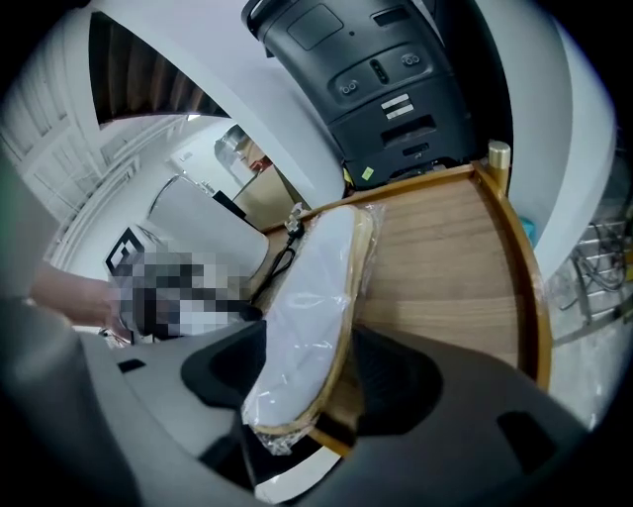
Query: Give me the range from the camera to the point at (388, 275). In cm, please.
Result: 13.9
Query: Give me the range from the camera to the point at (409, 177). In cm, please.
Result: 50.8
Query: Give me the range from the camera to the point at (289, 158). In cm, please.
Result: 54.1
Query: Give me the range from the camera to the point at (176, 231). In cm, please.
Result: 22.6
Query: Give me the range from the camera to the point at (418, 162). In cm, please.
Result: 45.5
